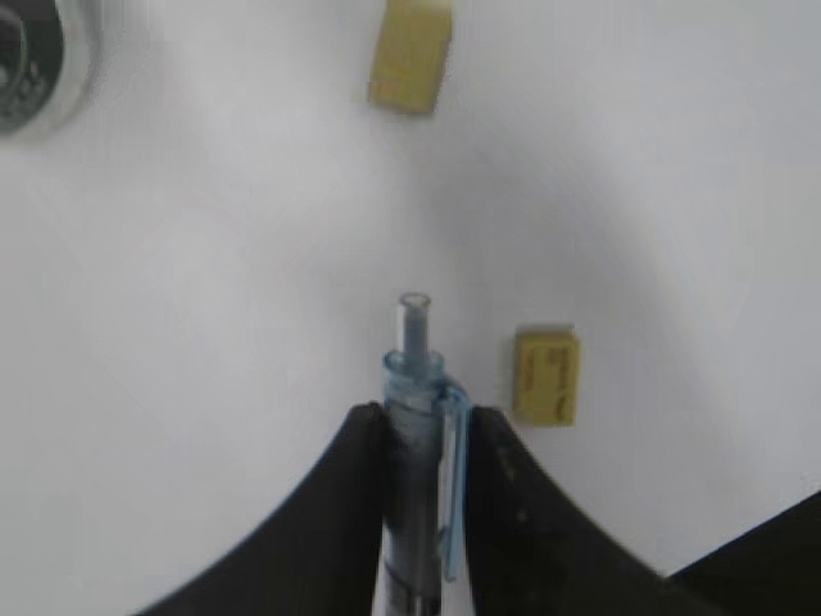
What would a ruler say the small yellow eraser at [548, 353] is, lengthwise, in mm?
36mm.
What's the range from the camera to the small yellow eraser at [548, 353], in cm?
24.4cm.
